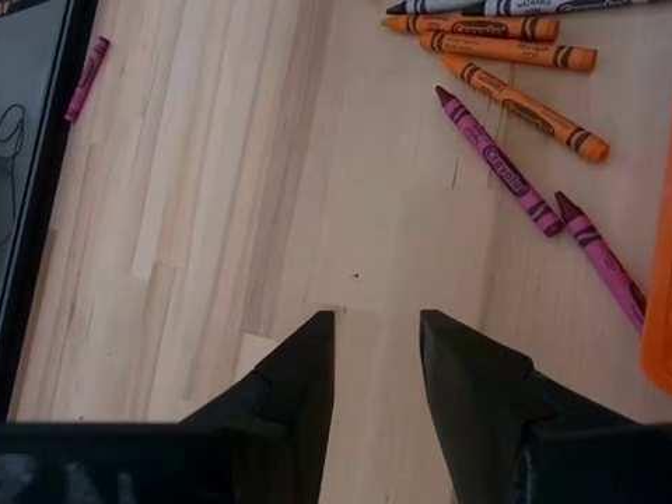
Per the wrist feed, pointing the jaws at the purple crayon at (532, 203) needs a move up.
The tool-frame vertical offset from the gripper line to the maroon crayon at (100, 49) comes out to 3.6 inches up.
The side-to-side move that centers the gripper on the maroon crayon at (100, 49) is 9.0 inches to the left.
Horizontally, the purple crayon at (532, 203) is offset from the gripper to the right.
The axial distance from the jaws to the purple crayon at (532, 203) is 3.6 inches.
